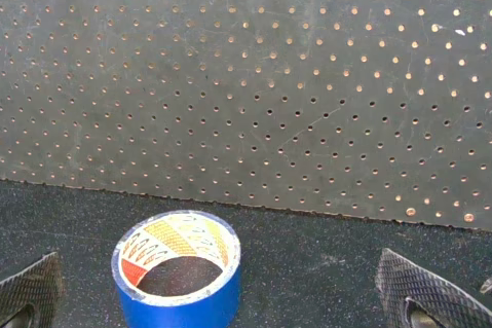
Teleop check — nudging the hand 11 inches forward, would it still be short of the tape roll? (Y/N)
N.
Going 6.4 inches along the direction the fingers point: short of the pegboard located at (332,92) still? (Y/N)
Y.
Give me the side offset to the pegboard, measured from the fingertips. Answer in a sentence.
The sideways correction needed to align the end effector with the pegboard is 3.7 inches to the right.
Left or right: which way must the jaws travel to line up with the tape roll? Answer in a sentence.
To bring the tool in line with the tape roll, nudge it left.
